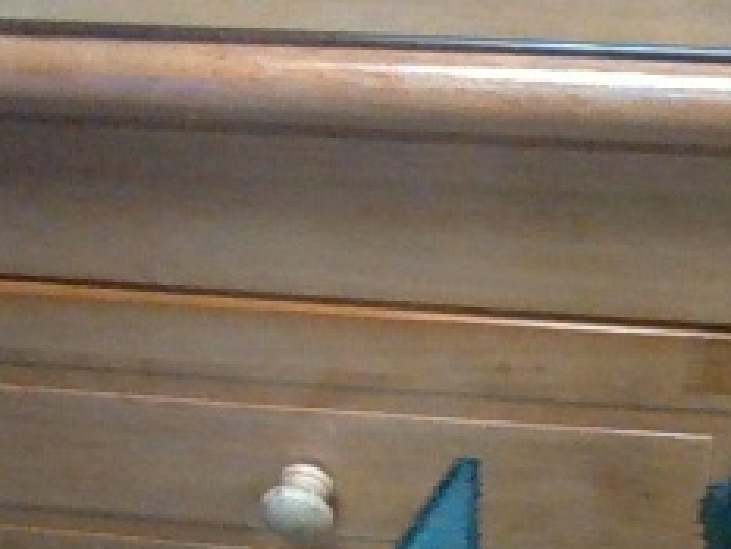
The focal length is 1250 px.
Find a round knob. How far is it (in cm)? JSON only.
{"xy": [296, 509], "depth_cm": 41.4}
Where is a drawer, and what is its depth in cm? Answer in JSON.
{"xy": [17, 431], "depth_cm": 44.1}
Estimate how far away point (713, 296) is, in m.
0.369
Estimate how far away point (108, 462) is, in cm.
44.3
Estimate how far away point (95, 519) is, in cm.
46.1
